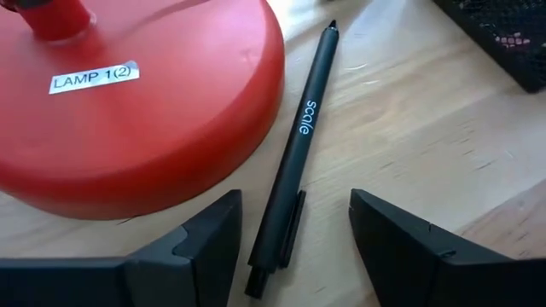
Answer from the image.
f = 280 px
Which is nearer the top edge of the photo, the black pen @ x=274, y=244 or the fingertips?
the fingertips

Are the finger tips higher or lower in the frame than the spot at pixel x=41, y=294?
higher

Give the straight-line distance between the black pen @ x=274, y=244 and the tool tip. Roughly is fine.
2 cm

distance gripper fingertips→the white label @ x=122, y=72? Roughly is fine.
9 cm

